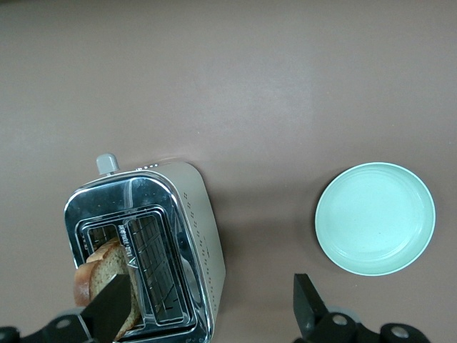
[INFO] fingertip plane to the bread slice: 6 inches
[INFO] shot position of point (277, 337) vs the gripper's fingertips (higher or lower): lower
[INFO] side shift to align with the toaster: 3 inches left
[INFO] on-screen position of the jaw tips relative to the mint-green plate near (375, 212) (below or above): below
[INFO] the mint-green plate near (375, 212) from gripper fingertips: 16 inches
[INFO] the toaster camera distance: 13 inches
